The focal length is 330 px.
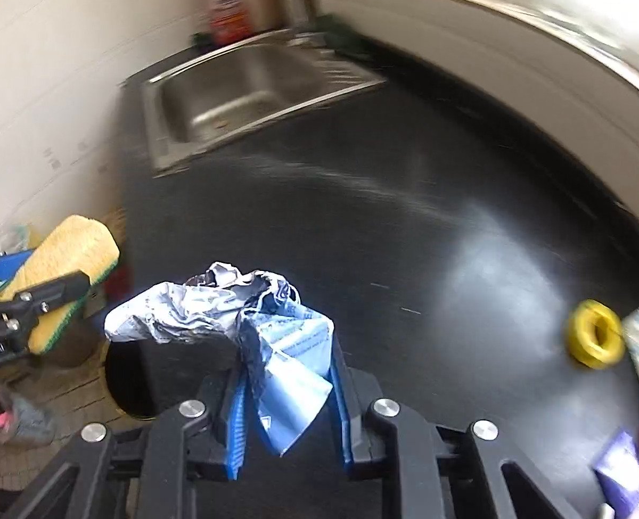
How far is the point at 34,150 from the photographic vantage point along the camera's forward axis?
2.490 ft

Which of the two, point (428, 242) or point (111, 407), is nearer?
point (428, 242)

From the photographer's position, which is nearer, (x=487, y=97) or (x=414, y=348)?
(x=414, y=348)

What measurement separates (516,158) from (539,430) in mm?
323

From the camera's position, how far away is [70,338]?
0.998 metres

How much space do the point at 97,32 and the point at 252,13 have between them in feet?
1.598

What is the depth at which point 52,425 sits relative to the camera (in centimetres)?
90.7

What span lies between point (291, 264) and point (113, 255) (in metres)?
0.161

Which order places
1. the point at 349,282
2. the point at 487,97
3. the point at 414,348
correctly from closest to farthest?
the point at 414,348
the point at 349,282
the point at 487,97

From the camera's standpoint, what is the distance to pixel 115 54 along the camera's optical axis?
2.359ft

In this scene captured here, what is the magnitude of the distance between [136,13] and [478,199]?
1049 mm

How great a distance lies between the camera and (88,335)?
1.076 meters

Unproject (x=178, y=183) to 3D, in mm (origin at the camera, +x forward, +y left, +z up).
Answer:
(402, 189, 104)

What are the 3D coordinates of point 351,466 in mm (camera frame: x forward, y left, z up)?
(66, -9, -49)

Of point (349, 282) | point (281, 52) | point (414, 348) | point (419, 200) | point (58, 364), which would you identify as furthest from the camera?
point (58, 364)

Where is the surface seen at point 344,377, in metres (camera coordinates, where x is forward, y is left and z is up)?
(0.093, -0.008, -0.035)

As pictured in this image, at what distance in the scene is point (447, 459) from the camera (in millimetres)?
65

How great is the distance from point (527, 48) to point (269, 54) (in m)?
0.628

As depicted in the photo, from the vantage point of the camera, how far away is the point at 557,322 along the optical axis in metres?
0.236

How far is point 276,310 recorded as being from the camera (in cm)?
11.9

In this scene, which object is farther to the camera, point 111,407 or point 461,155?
point 111,407

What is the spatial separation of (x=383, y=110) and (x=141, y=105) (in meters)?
0.543

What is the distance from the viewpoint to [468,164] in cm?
35.6
